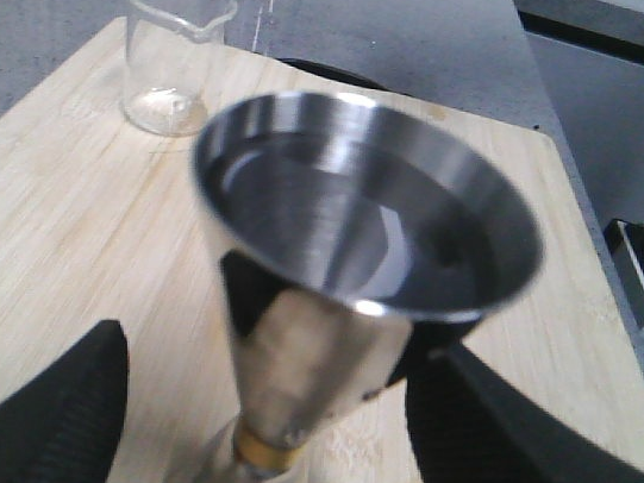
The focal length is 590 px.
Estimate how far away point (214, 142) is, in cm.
8.3
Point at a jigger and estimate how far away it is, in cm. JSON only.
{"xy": [366, 238], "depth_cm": 9.5}
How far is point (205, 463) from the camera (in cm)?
13.8
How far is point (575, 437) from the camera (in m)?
0.077
